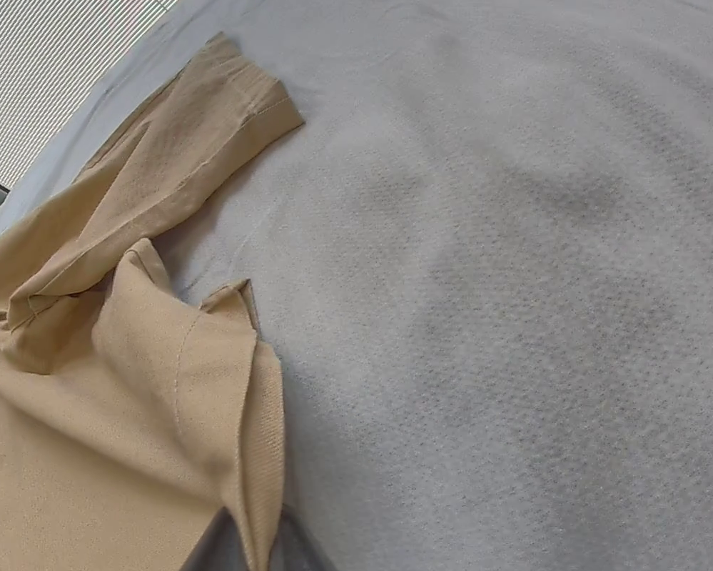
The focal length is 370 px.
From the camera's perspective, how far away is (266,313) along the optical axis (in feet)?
0.43

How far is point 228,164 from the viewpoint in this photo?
0.562ft

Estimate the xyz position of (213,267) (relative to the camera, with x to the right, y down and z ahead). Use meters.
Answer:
(-0.063, -0.009, 0.156)

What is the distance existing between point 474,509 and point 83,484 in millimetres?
151

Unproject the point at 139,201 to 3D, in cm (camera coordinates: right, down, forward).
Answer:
(-11.6, -4.8, 17.7)

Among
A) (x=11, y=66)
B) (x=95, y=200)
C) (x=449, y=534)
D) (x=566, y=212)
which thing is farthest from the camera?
(x=11, y=66)

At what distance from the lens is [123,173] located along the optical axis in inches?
7.98

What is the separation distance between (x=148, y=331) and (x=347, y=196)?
8.6cm

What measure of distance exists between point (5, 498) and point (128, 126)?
0.34 m

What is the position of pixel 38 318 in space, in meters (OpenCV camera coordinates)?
(-0.176, 0.017, 0.157)

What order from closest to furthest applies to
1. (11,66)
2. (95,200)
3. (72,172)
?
(95,200) < (72,172) < (11,66)

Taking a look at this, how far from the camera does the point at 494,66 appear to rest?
13.3 centimetres

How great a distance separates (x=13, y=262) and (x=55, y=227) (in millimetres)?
49

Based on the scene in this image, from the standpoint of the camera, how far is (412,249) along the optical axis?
116 millimetres

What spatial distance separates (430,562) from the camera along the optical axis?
0.08 m

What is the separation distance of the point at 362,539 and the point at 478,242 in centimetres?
8.6

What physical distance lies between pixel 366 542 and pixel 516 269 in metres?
0.08

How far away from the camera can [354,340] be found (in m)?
0.11

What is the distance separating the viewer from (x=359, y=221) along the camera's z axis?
0.13m

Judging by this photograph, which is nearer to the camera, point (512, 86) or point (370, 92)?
point (512, 86)

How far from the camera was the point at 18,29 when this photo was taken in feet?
2.08

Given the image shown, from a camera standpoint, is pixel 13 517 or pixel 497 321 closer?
pixel 497 321

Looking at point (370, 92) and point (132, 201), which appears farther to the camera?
point (132, 201)
